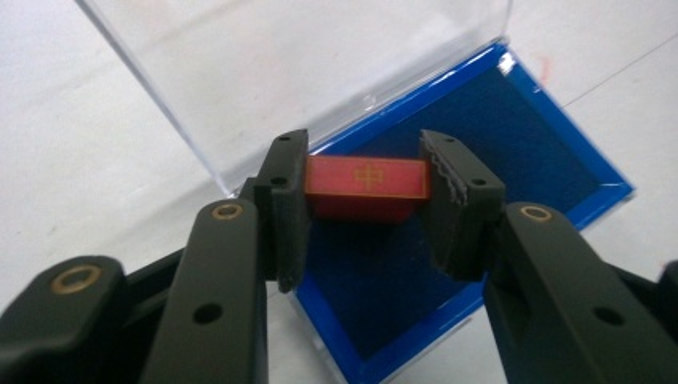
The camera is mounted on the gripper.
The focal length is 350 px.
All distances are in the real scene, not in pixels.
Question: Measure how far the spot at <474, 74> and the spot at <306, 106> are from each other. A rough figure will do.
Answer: 3 inches.

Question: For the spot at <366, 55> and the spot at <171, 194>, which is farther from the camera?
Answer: The spot at <366, 55>.

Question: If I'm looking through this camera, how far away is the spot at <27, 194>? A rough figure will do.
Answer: 6 inches.

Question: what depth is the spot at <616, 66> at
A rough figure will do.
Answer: 7 inches.

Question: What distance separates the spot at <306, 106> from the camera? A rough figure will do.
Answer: 6 inches.

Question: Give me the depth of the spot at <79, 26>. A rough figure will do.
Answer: 7 inches.

